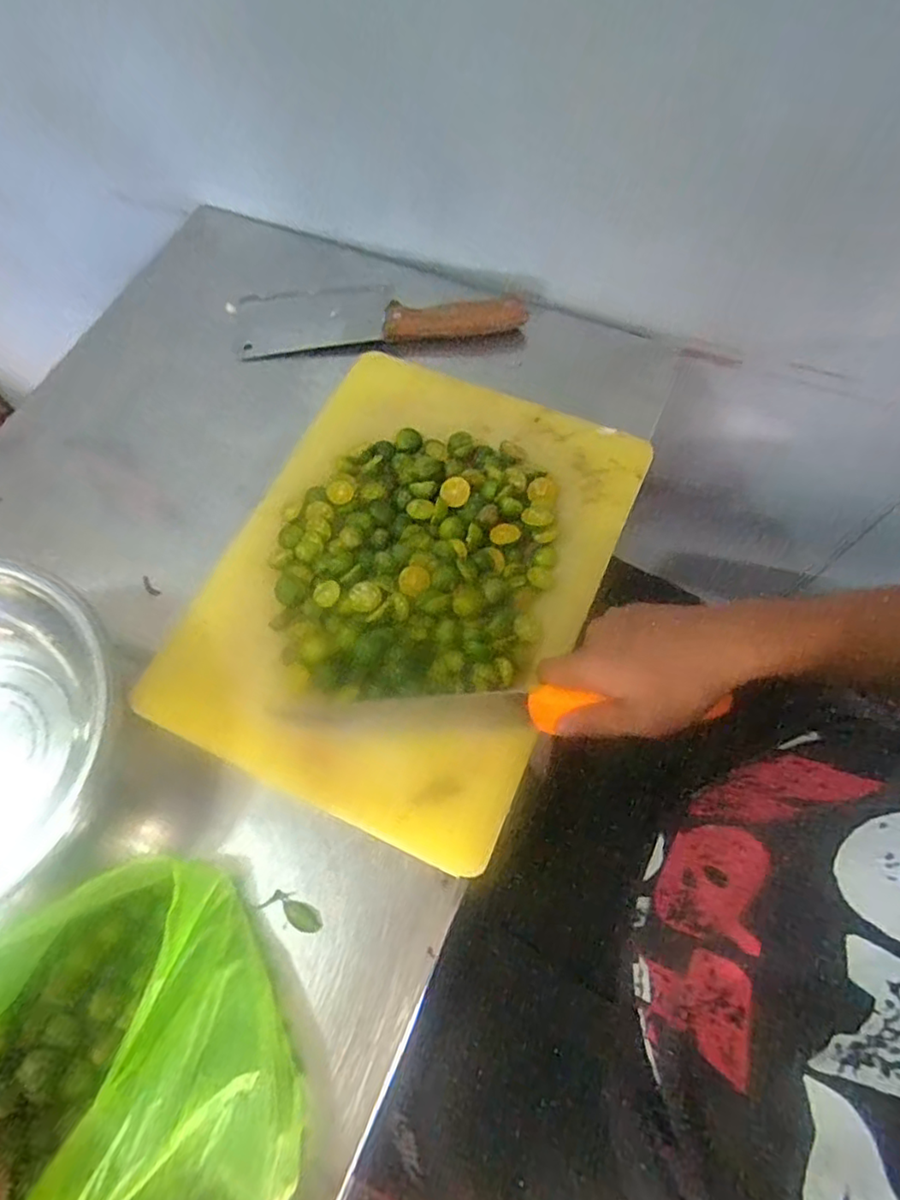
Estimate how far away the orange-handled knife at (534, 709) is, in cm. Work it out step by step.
Edge pixels: (289, 709), (729, 709)
True size across the view ~ 31.6 cm
Apparent size = 729 - 289 = 440 px
Focal length ~ 640 px
Depth = focal length * true size / apparent size = 640 * 31.6 / 440 = 46.0 cm
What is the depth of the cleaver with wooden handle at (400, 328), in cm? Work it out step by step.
Edge pixels: (236, 330), (527, 305)
True size across the view ~ 30.0 cm
Apparent size = sqrt((527 - 236)**2 + (330 - 305)**2) = 292 px
Depth = focal length * true size / apparent size = 640 * 30.0 / 292 = 65.8 cm
